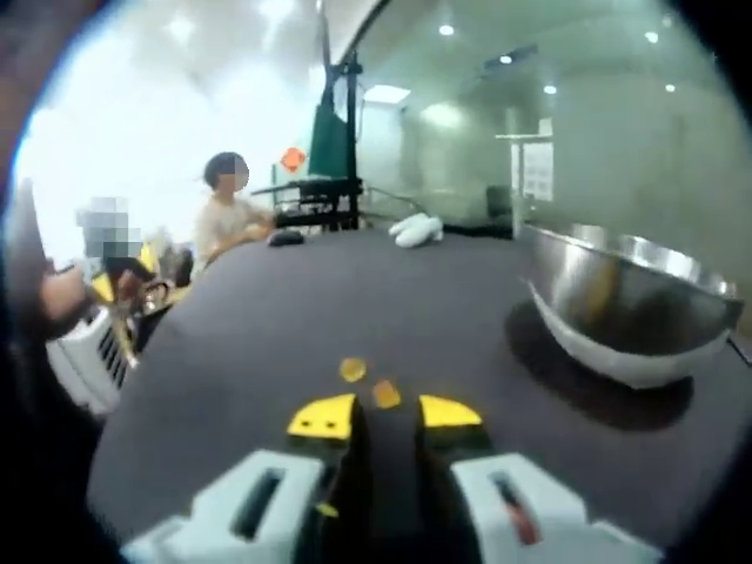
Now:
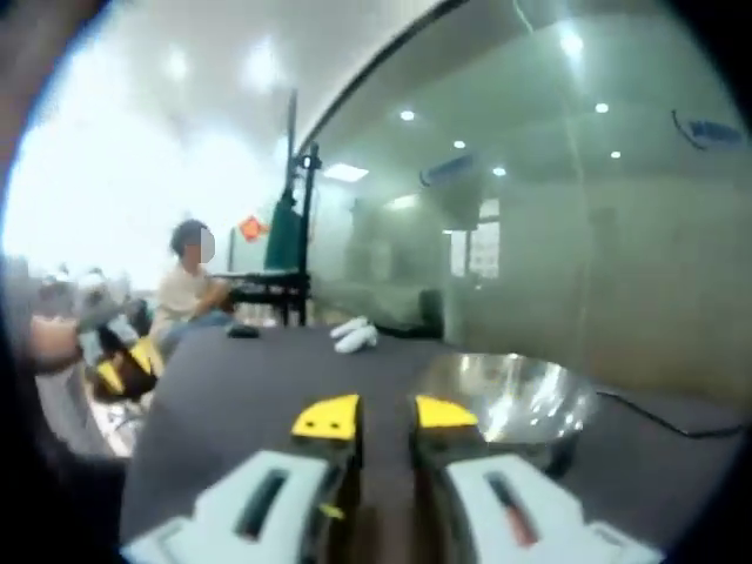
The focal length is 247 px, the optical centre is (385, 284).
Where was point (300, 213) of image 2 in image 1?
[343, 118]
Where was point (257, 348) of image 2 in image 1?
[303, 255]
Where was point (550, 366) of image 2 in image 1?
[660, 251]
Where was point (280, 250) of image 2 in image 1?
[325, 156]
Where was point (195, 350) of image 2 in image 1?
[229, 263]
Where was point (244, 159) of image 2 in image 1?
[275, 95]
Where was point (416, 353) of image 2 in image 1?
[487, 251]
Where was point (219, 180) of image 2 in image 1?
[251, 120]
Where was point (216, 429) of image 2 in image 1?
[234, 335]
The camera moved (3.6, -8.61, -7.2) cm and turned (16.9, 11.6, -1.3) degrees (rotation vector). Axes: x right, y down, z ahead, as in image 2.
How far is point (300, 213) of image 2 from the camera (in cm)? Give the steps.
Match in image 1: (343, 118)
Lens distortion: too large to triangulate
Depth ≈ 94.4 cm
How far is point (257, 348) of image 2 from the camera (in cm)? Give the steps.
Match in image 1: (303, 255)
Lens distortion: too large to triangulate
Depth ≈ 52.4 cm
